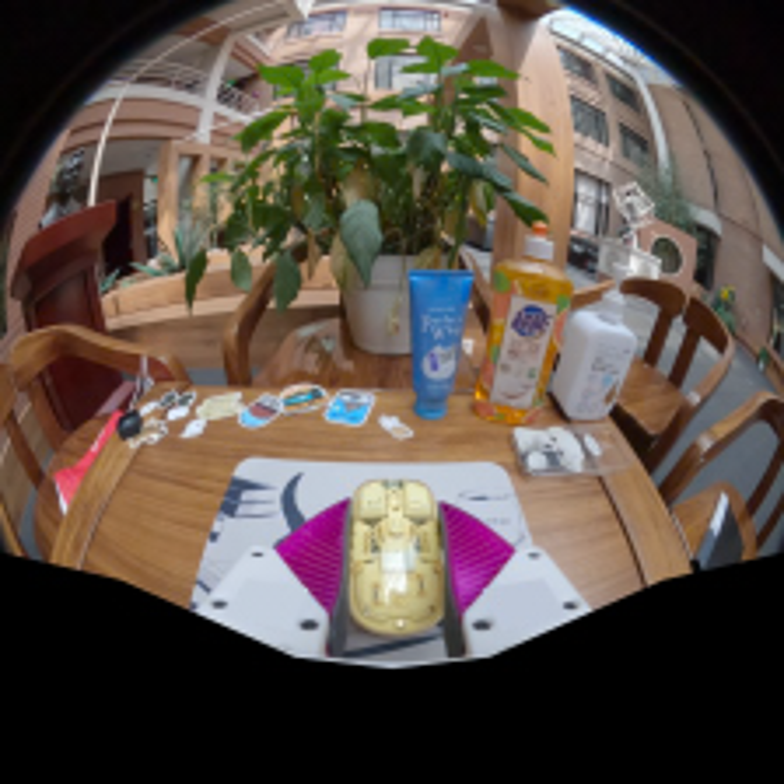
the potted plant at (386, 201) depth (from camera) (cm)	65.1
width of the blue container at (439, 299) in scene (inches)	1.8
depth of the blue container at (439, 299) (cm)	27.0
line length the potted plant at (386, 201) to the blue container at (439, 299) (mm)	543
